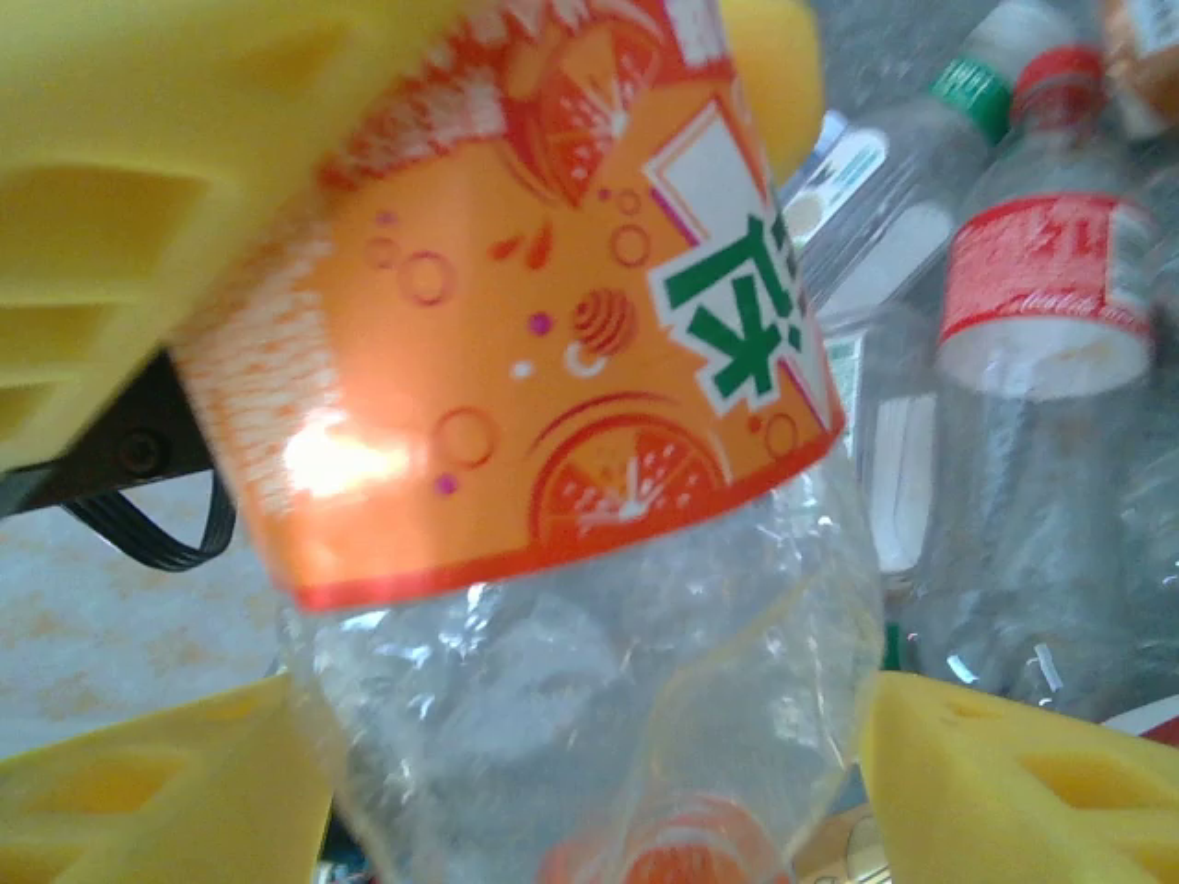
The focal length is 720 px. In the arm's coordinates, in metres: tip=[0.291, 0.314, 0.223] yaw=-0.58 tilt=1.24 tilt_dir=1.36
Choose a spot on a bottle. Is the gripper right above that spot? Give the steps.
Bottle: pixel (1017, 616)
Where the gripper would land: (1115, 842)
Error right in the image ≈ -0.003 m
Error up in the image ≈ 0.068 m
Image right, in the arm's axes = (cos(yaw), sin(yaw)) = (cos(-0.58), sin(-0.58)) = (0.836, -0.548)
Image up, in the arm's axes = (-sin(yaw), cos(yaw)) = (0.548, 0.836)
Move = error right · image right + error up · image up = -0.003 · (0.836, -0.548) + 0.068 · (0.548, 0.836) = (0.035, 0.058) m
Target = tip + move = (0.291, 0.314) + (0.035, 0.058) = (0.326, 0.372) m
Length of the move = √(0.035² + 0.058²) = 0.068 m
Lined up (within 0.02 m)? 0.068 ≥ 0.02, so no
